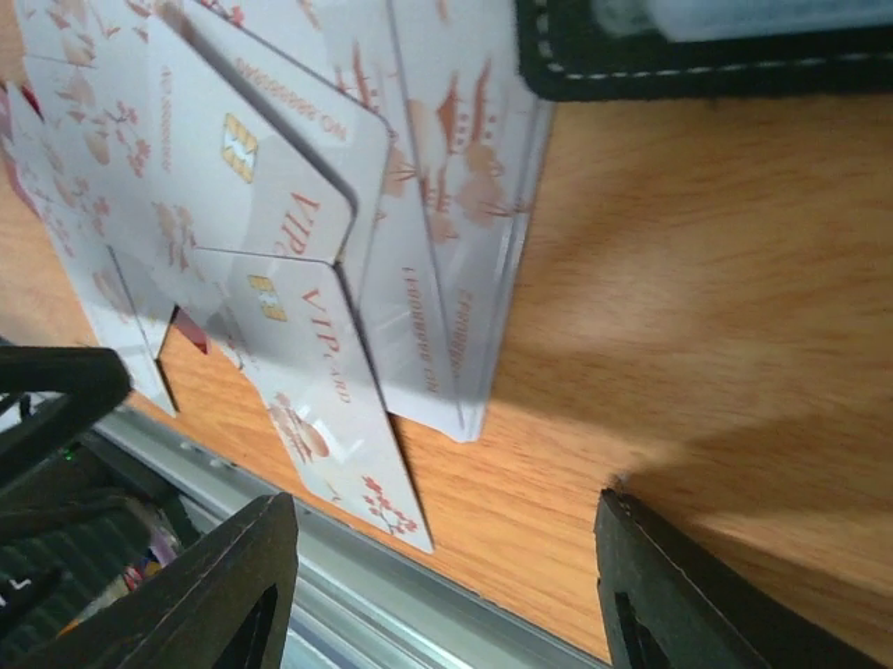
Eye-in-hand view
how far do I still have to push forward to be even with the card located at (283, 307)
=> about 4.5 centimeters
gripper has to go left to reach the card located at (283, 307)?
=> yes
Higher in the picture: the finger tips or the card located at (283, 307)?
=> the card located at (283, 307)
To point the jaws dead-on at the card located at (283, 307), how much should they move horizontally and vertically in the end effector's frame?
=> 3.8 centimeters to the left and 2.1 centimeters up
